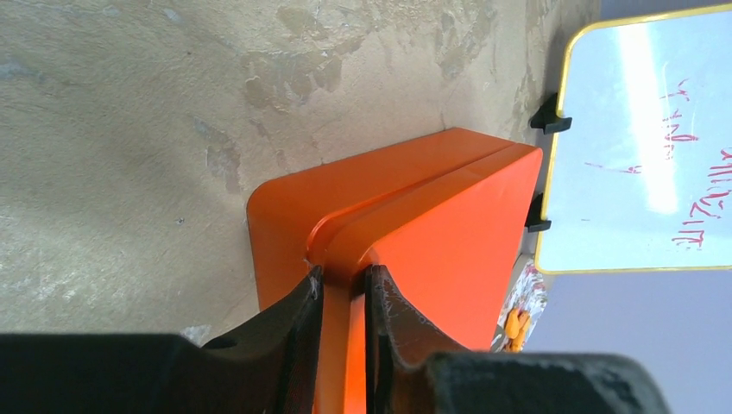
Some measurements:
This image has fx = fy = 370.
The box at pixel column 432, row 234 is less than 90 mm from camera, true? True or false? Not visible? Then just say "unknown". Answer: False
Tell me the distance between the camera and the spot at pixel column 94, row 220. (in millimetres) Answer: 137
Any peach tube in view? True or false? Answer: False
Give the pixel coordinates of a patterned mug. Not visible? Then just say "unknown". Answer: unknown
